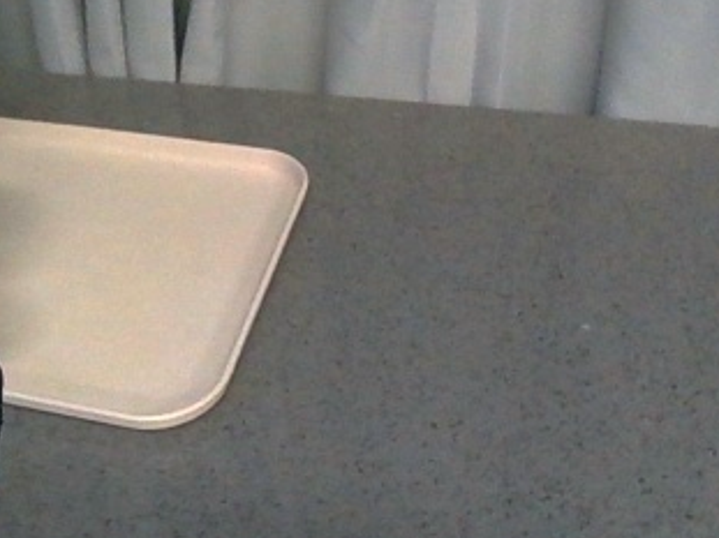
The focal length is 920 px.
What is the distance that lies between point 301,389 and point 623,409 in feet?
0.48

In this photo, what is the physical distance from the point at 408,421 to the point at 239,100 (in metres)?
0.33

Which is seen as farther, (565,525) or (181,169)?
(181,169)

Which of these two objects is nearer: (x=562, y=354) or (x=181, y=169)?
(x=562, y=354)

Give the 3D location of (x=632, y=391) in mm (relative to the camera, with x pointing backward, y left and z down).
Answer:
(-440, -126, 56)

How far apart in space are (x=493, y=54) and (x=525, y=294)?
0.21 meters

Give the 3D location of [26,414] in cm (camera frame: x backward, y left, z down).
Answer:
(-41.9, 15.1, 6.6)

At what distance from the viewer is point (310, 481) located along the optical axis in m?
0.39

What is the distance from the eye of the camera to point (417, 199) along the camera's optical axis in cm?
56.4

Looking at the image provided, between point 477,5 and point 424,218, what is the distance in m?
0.16

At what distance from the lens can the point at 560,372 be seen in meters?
0.45

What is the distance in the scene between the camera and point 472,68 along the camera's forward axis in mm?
633

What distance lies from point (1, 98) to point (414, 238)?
34.3cm

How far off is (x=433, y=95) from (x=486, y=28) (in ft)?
0.20

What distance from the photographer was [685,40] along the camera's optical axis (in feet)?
1.90

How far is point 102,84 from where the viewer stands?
2.239 feet

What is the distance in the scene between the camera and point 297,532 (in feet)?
1.23

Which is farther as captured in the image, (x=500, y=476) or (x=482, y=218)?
(x=482, y=218)

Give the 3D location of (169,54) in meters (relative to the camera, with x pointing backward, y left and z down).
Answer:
(-0.659, 0.139, -0.158)

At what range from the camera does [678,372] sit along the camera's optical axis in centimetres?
45.1

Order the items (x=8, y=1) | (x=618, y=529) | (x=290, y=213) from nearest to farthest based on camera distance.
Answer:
(x=618, y=529), (x=290, y=213), (x=8, y=1)

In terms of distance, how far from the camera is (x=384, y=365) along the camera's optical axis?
0.45 meters

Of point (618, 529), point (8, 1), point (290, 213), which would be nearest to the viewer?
point (618, 529)
